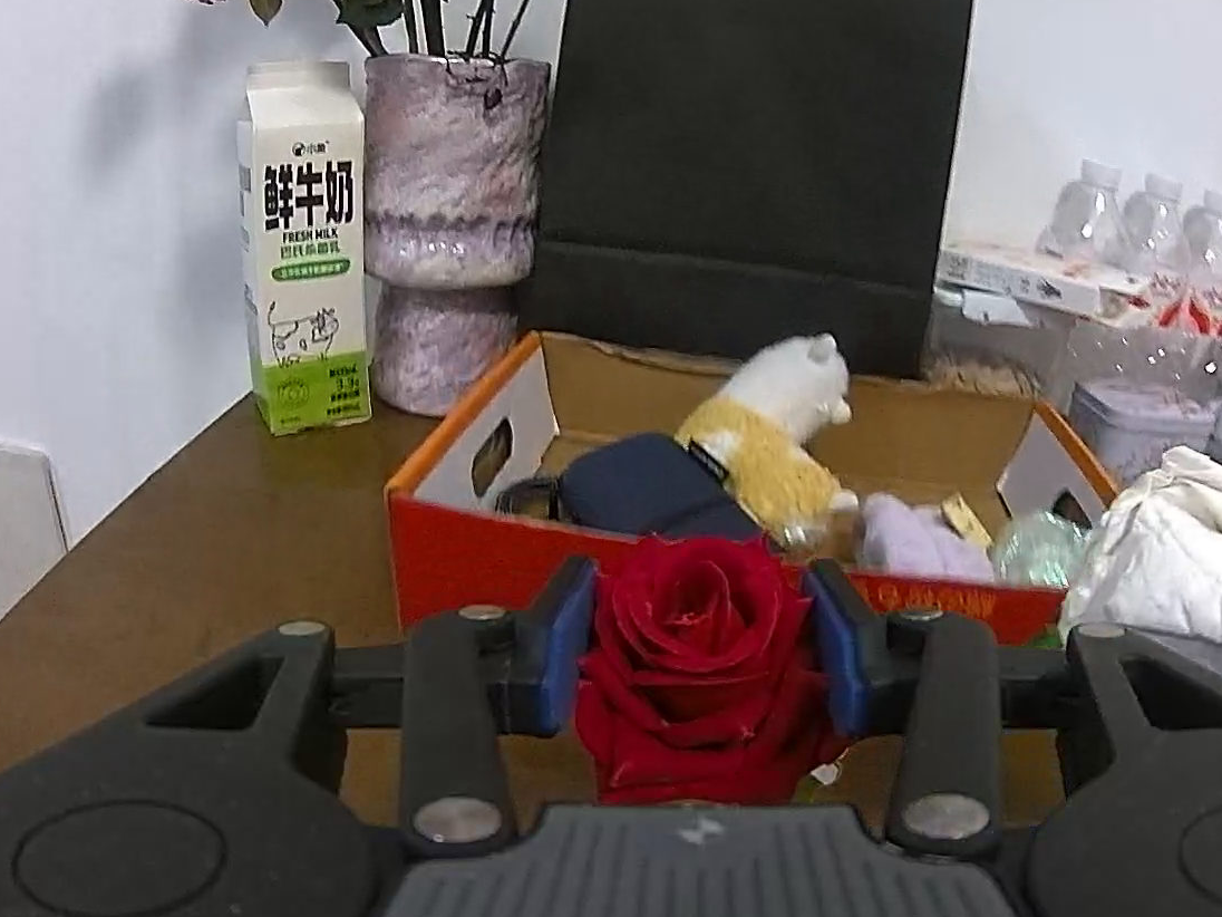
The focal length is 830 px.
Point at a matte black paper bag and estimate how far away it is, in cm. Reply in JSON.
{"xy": [748, 150], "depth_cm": 49.7}
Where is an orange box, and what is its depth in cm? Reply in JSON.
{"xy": [562, 396], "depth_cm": 52.5}
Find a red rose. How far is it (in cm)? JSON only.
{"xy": [698, 683], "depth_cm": 12.1}
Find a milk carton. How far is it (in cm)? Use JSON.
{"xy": [302, 124], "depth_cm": 44.2}
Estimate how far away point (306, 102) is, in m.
0.449
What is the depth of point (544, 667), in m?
0.101
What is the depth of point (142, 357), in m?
0.648
